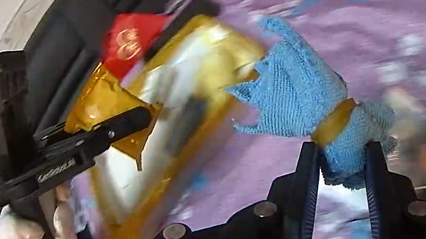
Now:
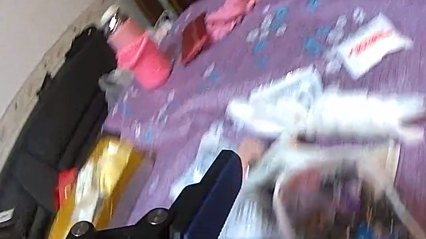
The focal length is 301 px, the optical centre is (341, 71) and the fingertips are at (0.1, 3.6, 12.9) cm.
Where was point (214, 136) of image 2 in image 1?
[389, 81]
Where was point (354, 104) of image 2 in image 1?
out of view
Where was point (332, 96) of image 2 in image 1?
out of view
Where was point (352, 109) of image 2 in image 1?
out of view
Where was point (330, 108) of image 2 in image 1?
out of view
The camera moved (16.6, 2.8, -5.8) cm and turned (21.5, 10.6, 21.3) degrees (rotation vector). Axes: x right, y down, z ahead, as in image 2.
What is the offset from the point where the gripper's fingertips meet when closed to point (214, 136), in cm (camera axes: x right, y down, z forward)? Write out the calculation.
Same point in image 1: (389, 81)
Lens distortion: too large to triangulate
Estimated depth ≈ 33.1 cm
Right of the camera ≈ -15.1 cm
Down from the camera ≈ 7.7 cm
Offset = (right, down, depth) - fingertips = (-15.1, 7.7, 33.1) - (0.1, 3.6, 12.9) = (-15.2, 4.1, 20.2) cm
Is that point where the fingertips would close? no
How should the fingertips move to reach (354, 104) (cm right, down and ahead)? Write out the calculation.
Same point in image 1: out of view, so can't triangulate
Estimated depth ≈ 24.5 cm
Right of the camera = (x - centre x) × depth / focal length = (354 - 341) × 24.5 / 301 = 1.1 cm
Down from the camera = (y - centre y) × depth / focal length = (104 - 71) × 24.5 / 301 = 2.7 cm
Offset = (right, down, depth) - fingertips = (1.1, 2.7, 24.5) - (0.1, 3.6, 12.9) = (1.0, -0.9, 11.6) cm
Is that point where the fingertips would close? no
